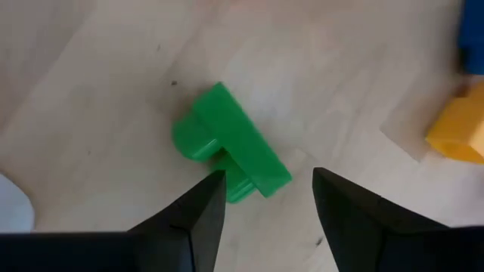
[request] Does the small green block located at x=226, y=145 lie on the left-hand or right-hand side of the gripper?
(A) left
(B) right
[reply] (A)
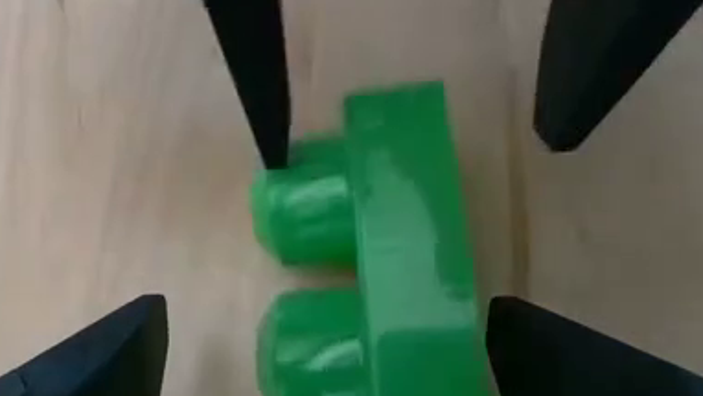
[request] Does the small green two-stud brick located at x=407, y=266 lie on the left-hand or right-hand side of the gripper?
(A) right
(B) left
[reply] (A)
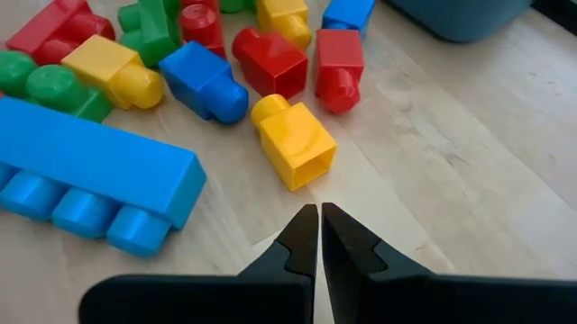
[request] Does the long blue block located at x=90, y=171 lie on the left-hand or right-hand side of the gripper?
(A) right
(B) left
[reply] (B)
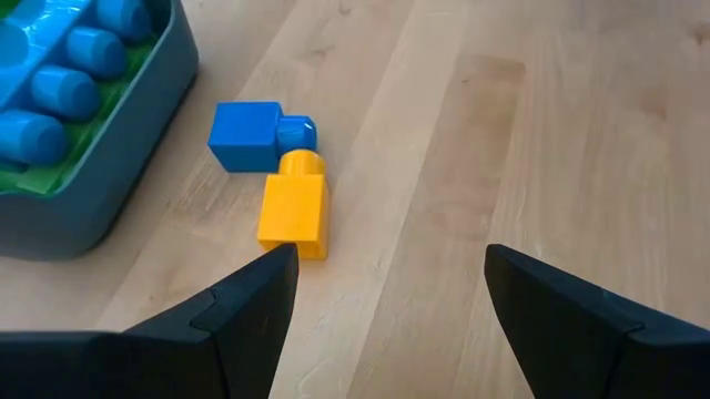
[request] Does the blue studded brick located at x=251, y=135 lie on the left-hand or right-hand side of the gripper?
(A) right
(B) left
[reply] (B)
